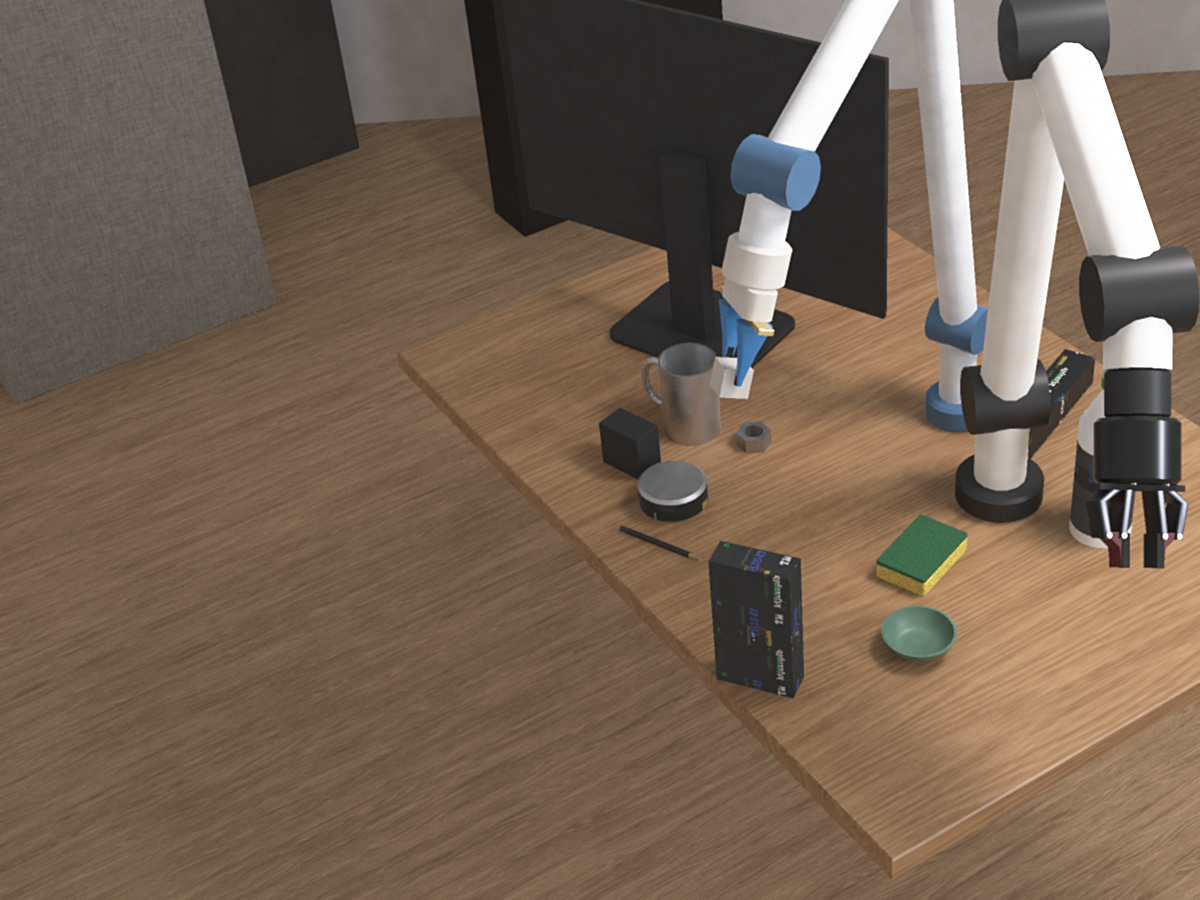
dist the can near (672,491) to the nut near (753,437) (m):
0.16
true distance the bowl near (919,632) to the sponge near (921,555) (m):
0.11
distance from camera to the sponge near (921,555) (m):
2.05
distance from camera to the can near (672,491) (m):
2.17
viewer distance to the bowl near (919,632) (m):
1.99
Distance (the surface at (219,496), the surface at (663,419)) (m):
1.69
